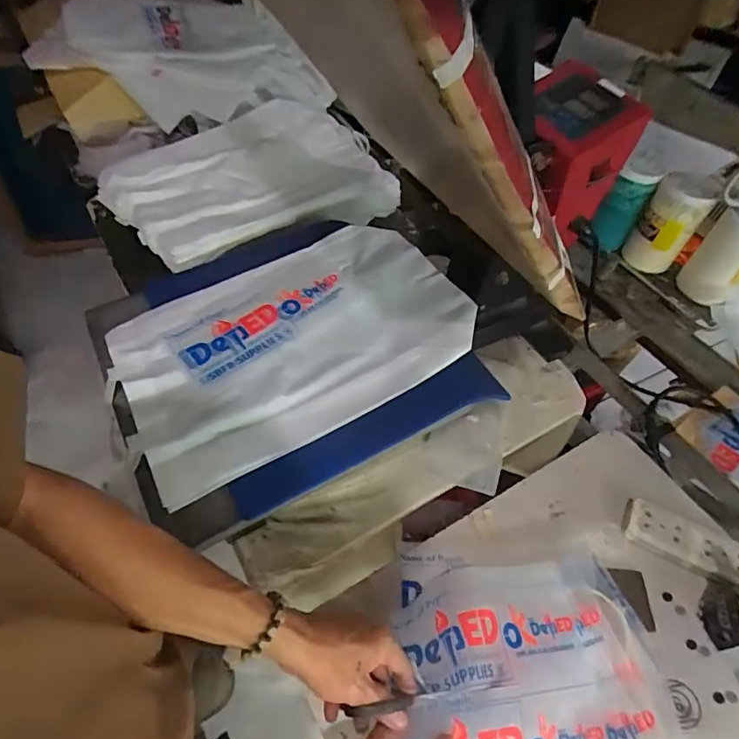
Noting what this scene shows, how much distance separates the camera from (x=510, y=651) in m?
0.509

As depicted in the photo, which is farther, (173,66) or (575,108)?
(173,66)

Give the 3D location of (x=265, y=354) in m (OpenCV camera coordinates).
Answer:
(-0.130, -0.018, 0.616)

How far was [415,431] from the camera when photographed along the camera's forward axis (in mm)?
563

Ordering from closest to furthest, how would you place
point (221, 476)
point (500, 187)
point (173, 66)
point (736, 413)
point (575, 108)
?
point (500, 187), point (221, 476), point (575, 108), point (736, 413), point (173, 66)

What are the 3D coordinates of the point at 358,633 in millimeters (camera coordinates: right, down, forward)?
(-10, 235, 438)

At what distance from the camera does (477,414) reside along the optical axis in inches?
28.61

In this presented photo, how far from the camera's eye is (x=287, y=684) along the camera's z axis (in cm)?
114.4

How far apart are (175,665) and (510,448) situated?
48.1cm

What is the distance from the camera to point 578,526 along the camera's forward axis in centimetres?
65.0

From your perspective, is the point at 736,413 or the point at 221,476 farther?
the point at 736,413

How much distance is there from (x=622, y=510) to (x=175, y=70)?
1.155 metres

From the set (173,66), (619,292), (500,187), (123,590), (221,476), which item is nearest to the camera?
(500,187)

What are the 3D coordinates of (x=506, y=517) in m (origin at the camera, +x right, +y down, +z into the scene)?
(0.180, 0.194, 0.646)

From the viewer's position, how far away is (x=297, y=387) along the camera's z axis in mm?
590

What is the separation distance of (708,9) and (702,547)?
2.147 meters

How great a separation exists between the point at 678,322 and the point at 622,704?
64.0cm

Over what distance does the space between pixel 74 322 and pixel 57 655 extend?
6.340 feet

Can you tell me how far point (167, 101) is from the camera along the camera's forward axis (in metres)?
1.014

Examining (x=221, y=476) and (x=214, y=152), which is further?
(x=214, y=152)

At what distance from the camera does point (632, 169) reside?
2.980 feet

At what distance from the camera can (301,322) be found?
0.651m

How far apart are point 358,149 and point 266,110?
187 millimetres
